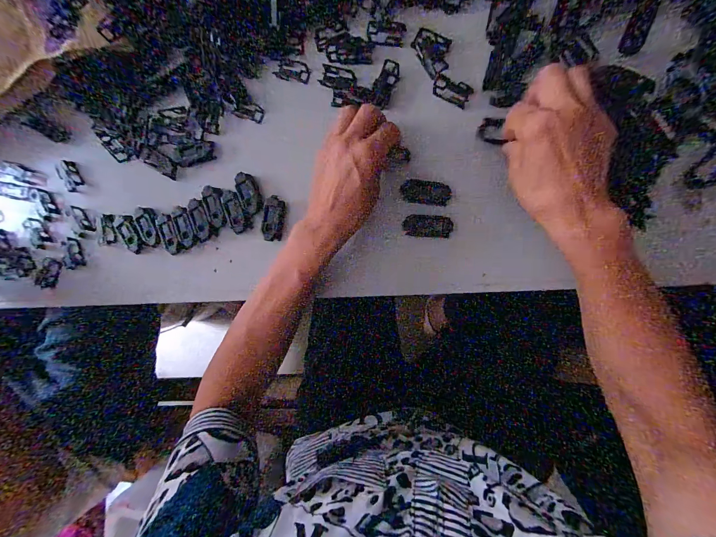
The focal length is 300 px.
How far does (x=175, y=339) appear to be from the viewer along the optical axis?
2.679 feet

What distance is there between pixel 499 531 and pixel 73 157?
603 millimetres

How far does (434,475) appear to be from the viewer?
0.259 metres

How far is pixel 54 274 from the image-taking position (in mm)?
406

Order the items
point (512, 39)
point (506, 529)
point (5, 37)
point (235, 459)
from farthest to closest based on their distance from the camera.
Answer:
point (5, 37) → point (512, 39) → point (235, 459) → point (506, 529)

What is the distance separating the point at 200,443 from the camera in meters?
0.253

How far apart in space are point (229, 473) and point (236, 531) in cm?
4.2

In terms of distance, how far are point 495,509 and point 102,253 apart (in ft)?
1.662

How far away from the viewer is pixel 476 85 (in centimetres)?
31.4

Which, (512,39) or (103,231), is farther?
(103,231)

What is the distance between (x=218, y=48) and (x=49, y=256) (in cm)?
34.8

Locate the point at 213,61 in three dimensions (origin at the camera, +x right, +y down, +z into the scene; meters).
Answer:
(-0.167, -0.240, 0.353)

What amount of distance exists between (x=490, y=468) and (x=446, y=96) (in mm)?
385

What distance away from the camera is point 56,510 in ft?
1.581

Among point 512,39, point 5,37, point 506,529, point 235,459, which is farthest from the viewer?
point 5,37

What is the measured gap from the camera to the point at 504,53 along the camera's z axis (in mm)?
307

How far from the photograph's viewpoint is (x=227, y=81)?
358 millimetres

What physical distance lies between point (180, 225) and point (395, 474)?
350 millimetres

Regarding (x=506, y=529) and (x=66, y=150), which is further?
(x=66, y=150)

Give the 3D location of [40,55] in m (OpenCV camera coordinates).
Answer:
(-0.372, -0.250, 0.357)

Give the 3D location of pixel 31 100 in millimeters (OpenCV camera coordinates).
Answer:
(-402, -207, 375)

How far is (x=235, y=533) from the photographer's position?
0.687ft
